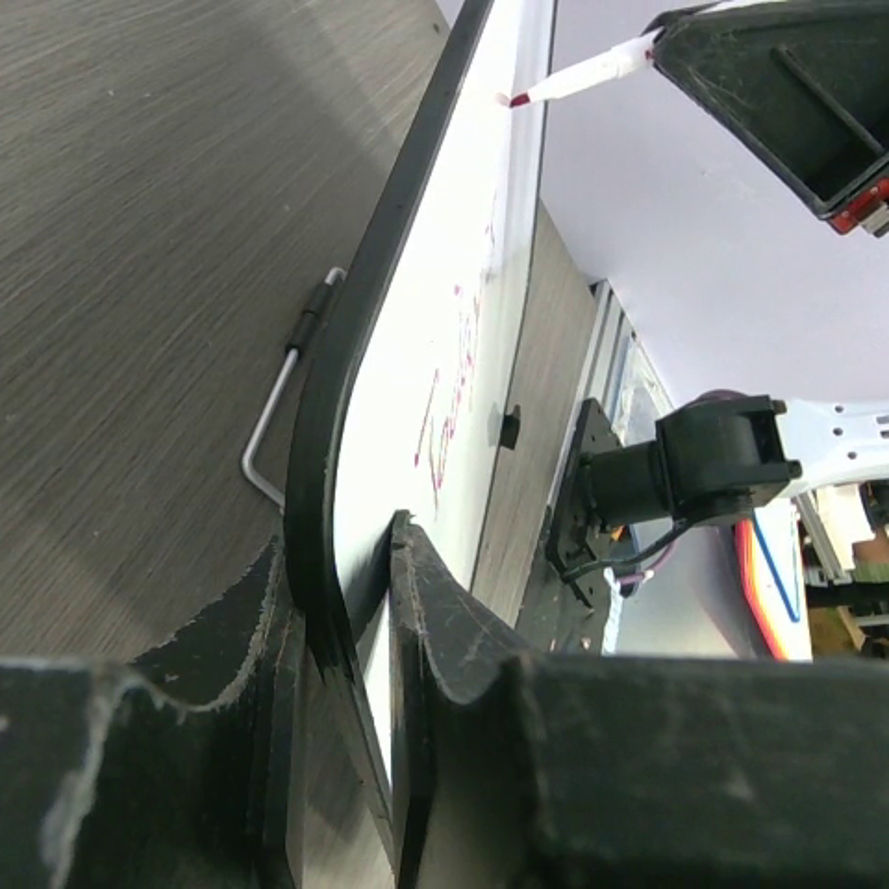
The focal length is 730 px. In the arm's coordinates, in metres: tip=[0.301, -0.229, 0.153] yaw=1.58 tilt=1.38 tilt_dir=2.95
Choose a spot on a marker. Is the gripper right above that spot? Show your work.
Marker: at (632, 54)
Spot straight below the gripper: (33, 625)
Offset right in the picture ≈ 0.077 m
Offset up in the picture ≈ 0.167 m
Picture right, in the arm's axes = (cos(yaw), sin(yaw)) = (cos(1.58), sin(1.58)) = (-0.009, 1.000)
Picture up, in the arm's axes = (-sin(yaw), cos(yaw)) = (-1.000, -0.009)
Move = offset right * picture right + offset up * picture up = 0.077 * (-0.009, 1.000) + 0.167 * (-1.000, -0.009) = (-0.168, 0.075) m
New position = tip + move = (0.301, -0.229) + (-0.168, 0.075) = (0.133, -0.154) m
Distance to move = sqrt((-0.168)^2 + 0.075^2) = 0.184 m
Lined up (within 0.02 m)? 0.184 >= 0.02, so no
